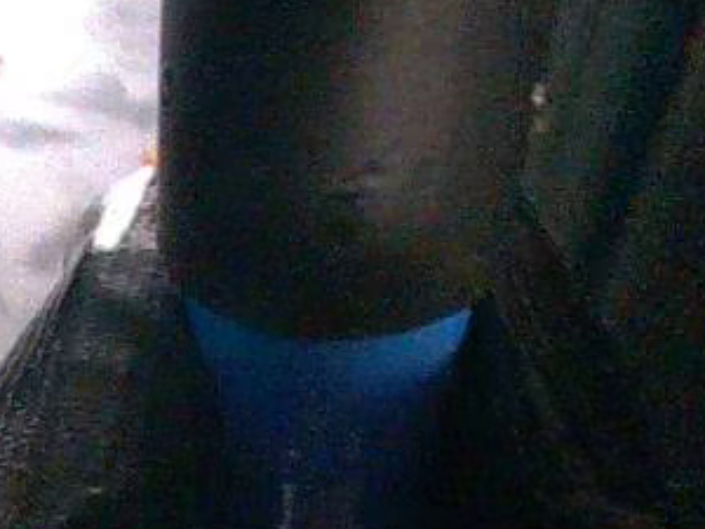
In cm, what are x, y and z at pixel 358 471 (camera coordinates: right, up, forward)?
(0.0, -1.5, 7.3)

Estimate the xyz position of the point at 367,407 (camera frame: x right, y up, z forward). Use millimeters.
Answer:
(1, -10, 69)

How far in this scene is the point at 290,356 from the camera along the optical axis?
6.6cm

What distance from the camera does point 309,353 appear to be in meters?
0.066

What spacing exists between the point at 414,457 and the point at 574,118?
0.637 metres

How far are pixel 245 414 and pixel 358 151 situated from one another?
0.074ft

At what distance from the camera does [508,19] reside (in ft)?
0.198

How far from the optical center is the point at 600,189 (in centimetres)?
72.8

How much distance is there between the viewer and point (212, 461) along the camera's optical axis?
7.1cm

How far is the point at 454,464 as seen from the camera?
0.075m

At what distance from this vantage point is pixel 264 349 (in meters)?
0.066

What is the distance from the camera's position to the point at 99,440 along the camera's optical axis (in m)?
0.061

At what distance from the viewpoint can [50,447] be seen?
61mm

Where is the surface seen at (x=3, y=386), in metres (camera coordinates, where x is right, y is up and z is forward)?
(-0.025, -0.009, 0.067)

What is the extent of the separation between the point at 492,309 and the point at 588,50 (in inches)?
24.09

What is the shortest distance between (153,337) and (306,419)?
0.040ft

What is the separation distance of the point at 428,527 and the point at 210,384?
0.075 feet
